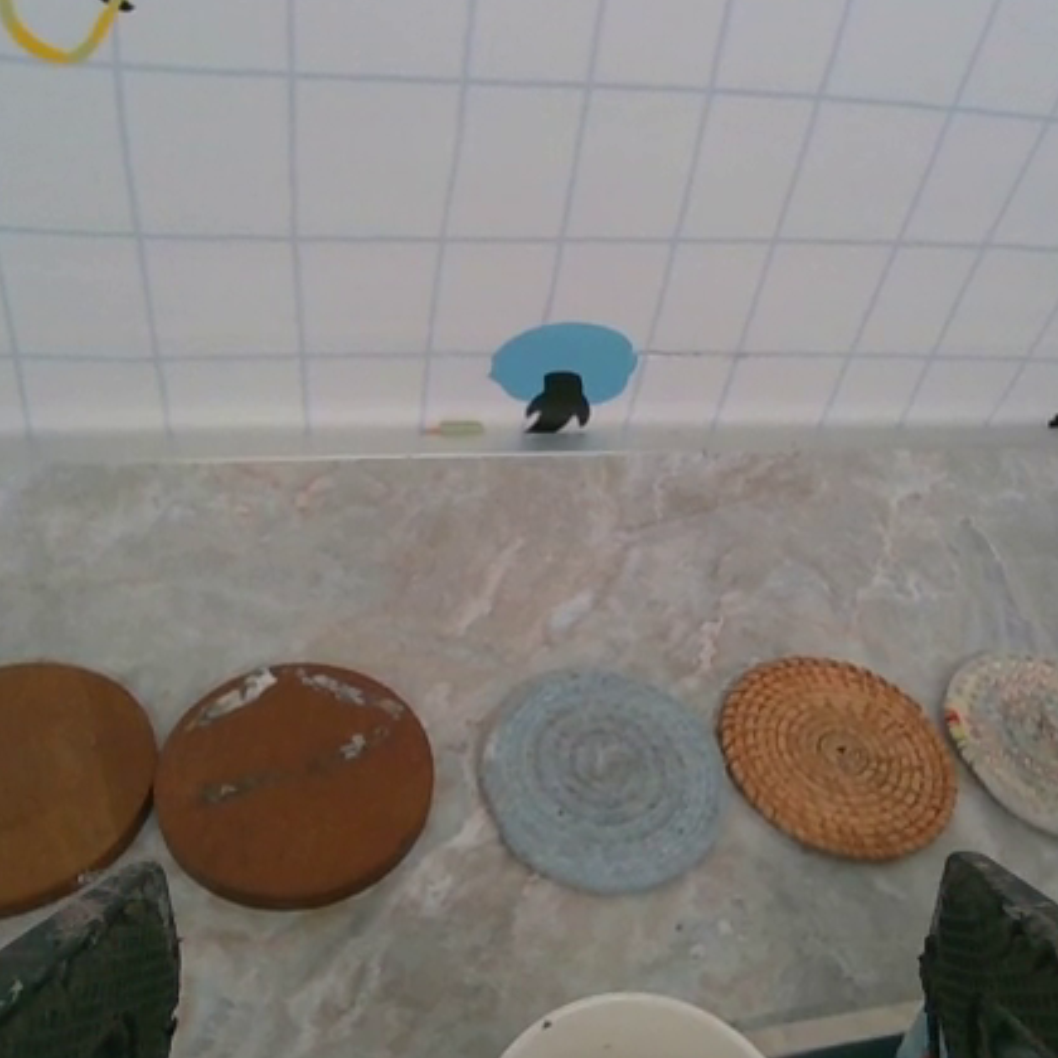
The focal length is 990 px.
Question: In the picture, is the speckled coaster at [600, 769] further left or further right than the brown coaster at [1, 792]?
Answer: right

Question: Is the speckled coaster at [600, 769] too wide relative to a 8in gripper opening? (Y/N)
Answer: N

